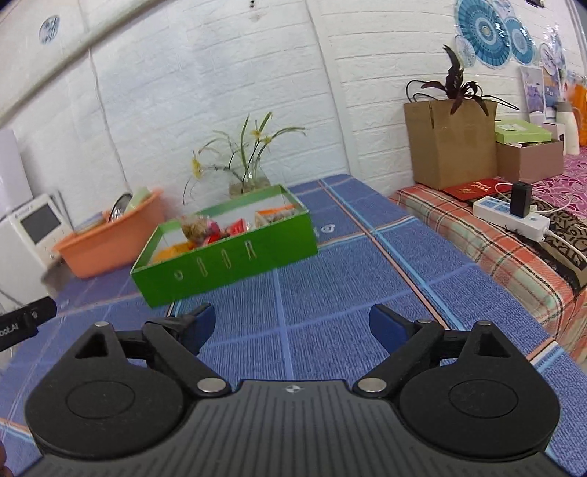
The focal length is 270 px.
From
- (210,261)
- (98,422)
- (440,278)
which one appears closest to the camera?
(98,422)

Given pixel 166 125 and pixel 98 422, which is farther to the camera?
pixel 166 125

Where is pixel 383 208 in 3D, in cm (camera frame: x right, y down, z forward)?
(16.6, -5.6, 49.1)

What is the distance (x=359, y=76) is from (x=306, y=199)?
40.7 cm

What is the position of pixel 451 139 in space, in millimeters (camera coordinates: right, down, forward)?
(426, -269, 619)

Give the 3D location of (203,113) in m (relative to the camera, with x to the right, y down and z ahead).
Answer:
(-0.251, -0.343, 0.672)

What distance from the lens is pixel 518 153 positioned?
0.56m

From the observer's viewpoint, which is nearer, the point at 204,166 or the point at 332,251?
the point at 332,251

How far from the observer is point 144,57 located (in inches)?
22.41

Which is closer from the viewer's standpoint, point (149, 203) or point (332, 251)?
point (332, 251)

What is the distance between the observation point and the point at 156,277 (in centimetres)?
35.8

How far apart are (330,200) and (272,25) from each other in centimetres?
52.3

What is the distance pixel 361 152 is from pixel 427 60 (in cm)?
39.6

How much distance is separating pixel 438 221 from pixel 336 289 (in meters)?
0.40

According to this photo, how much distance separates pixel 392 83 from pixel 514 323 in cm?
74.2

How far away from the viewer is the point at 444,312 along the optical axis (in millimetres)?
240

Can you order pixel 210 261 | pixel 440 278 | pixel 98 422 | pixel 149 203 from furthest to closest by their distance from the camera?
pixel 149 203 → pixel 210 261 → pixel 440 278 → pixel 98 422

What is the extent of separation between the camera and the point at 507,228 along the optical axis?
0.44 metres

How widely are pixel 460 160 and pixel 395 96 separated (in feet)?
0.89

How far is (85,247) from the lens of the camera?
506 millimetres

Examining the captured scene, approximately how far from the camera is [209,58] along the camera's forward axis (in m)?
0.61

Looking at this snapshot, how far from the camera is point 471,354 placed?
0.06 m

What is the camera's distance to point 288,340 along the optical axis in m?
0.27
